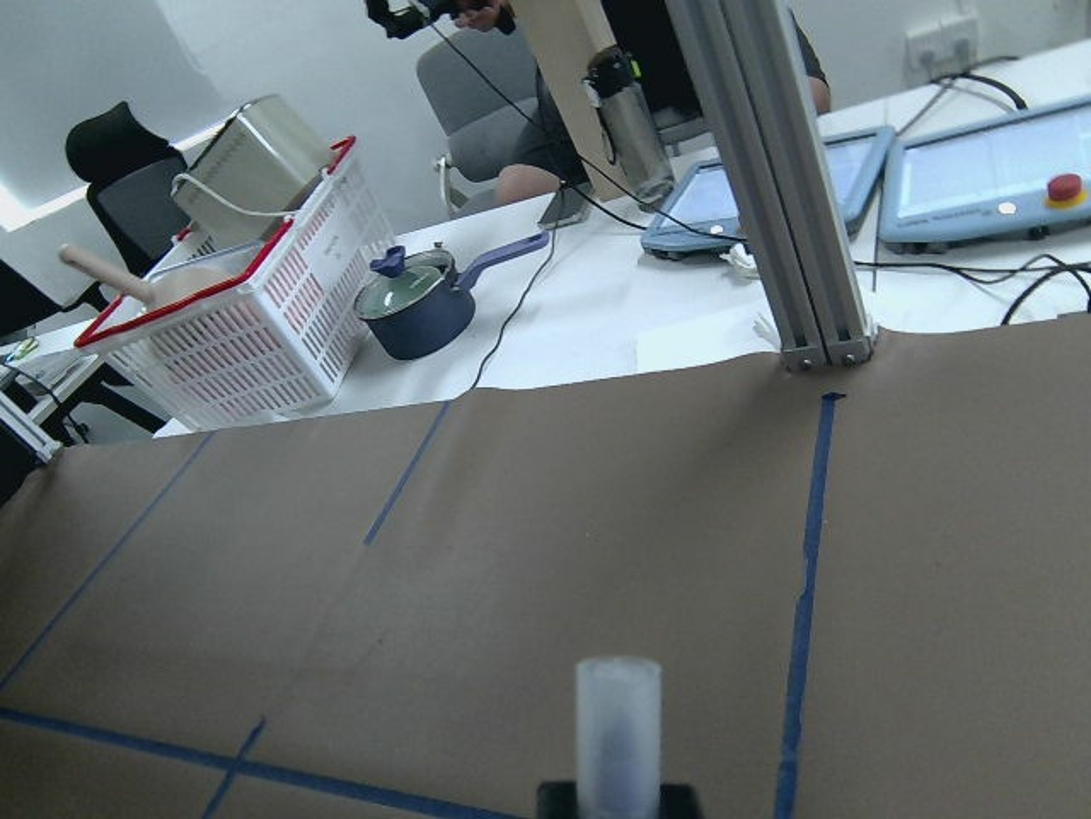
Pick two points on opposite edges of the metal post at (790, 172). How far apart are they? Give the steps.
True size ≈ 6.0 cm
Edges: (734, 191), (824, 161)
Size in the image = √((824 - 734)² + (191 - 161)²) = 95 px
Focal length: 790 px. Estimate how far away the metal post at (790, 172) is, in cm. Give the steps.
Distance from the camera = focal length × true size / size in the image = 790 × 6.0 / 95 = 49.9 cm
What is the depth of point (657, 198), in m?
1.195
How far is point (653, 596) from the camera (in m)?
0.538
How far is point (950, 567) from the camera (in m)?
0.461
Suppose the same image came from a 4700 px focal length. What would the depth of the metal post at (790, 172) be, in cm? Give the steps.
Distance from the camera = focal length × true size / size in the image = 4700 × 6.0 / 95 = 296.8 cm
